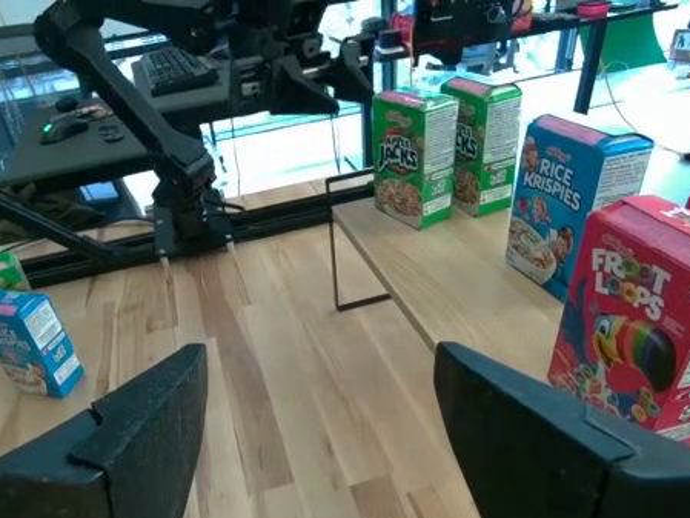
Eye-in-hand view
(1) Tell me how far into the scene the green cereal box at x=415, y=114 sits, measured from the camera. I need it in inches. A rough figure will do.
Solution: 17 inches
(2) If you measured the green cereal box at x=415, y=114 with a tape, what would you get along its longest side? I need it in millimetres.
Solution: 125 millimetres
